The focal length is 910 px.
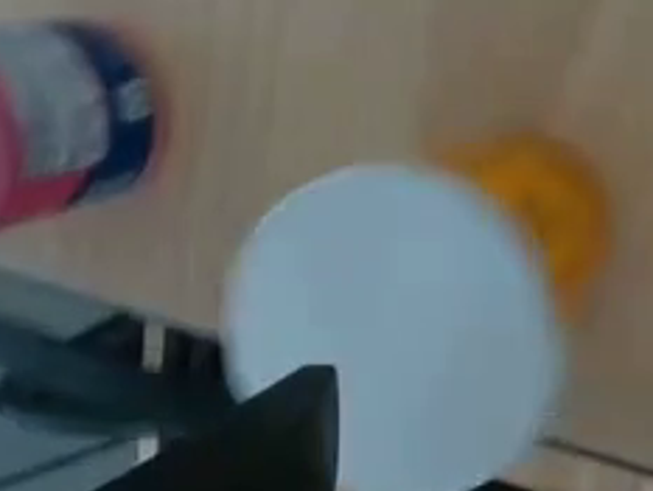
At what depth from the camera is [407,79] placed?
177 mm

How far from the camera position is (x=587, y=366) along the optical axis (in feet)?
0.57

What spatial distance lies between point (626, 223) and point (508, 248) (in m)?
0.07

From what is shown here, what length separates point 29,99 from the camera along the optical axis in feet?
0.56

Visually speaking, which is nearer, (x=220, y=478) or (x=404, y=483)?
(x=220, y=478)

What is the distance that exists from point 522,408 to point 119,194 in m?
0.12

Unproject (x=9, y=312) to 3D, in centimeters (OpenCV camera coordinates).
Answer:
(-6.4, 1.4, 20.1)

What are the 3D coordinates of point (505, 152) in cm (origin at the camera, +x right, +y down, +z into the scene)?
(3.4, -1.7, 16.7)

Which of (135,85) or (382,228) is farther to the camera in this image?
(135,85)

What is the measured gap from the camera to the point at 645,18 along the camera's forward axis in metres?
0.15

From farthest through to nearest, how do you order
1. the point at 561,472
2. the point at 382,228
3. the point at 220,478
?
1. the point at 561,472
2. the point at 382,228
3. the point at 220,478

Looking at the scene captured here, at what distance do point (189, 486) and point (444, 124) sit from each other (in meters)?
0.12

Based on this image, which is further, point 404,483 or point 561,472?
point 561,472

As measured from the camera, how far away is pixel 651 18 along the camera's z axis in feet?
0.50

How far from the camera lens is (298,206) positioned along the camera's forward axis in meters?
0.12

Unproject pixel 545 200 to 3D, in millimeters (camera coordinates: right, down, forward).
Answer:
(38, -8, 153)

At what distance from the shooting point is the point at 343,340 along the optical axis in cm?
12.1

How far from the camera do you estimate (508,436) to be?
113 millimetres

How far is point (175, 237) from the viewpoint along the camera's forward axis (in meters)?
0.21

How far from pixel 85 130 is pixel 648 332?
114 millimetres

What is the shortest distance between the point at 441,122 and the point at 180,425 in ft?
0.25

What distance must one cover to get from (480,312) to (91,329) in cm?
12.4

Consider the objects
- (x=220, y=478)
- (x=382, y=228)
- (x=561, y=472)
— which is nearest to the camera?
(x=220, y=478)
